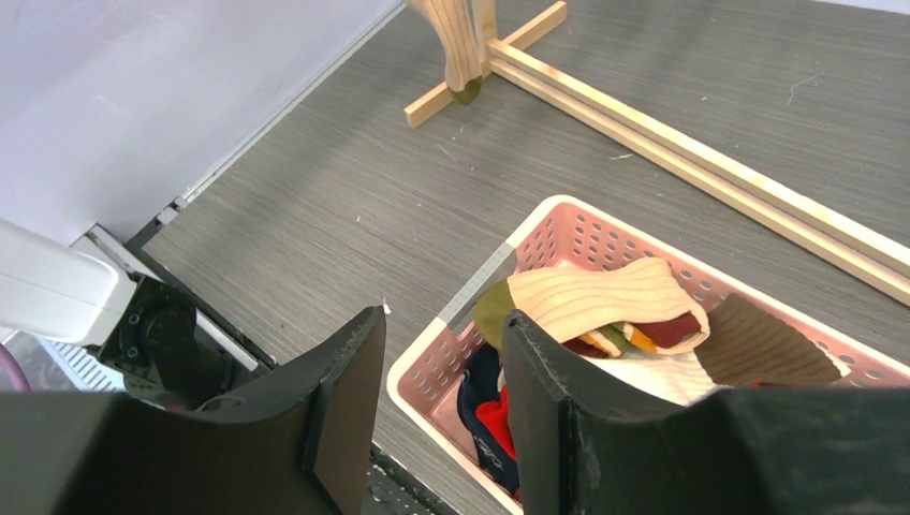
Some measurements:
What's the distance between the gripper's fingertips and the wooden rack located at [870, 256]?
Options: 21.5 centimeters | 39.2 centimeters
39.2 centimeters
